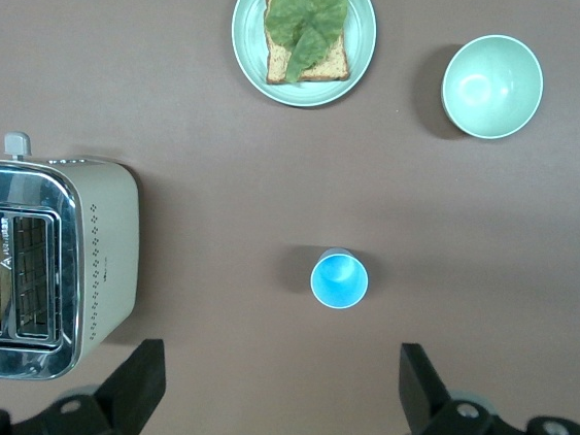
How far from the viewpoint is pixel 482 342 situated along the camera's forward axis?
0.633 meters

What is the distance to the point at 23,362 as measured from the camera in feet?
1.548

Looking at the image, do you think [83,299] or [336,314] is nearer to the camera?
[83,299]

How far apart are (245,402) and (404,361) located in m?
0.593

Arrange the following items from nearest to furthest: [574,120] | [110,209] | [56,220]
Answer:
[56,220], [110,209], [574,120]

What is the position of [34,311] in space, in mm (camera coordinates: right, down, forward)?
(-304, 112, 487)

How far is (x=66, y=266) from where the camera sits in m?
0.451

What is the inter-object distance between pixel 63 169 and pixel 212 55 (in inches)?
10.23

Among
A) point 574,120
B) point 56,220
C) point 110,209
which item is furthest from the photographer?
point 574,120

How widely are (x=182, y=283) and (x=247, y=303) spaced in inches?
4.18

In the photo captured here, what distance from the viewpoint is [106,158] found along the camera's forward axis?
608mm

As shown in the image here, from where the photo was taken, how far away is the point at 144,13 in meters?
0.572

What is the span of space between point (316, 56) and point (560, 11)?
36.1cm

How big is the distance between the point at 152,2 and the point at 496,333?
0.725m

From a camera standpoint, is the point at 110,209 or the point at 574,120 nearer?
the point at 110,209

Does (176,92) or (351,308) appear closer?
(176,92)

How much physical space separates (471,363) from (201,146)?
1.807 feet

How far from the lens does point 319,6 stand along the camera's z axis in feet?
1.755

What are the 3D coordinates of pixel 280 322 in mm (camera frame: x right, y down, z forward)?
(-14, 167, 640)

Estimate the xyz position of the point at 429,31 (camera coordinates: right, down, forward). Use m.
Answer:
(0.200, -0.268, 0.561)

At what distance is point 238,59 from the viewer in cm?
55.4

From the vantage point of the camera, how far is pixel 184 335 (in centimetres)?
64.9

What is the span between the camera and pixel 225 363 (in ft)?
2.148
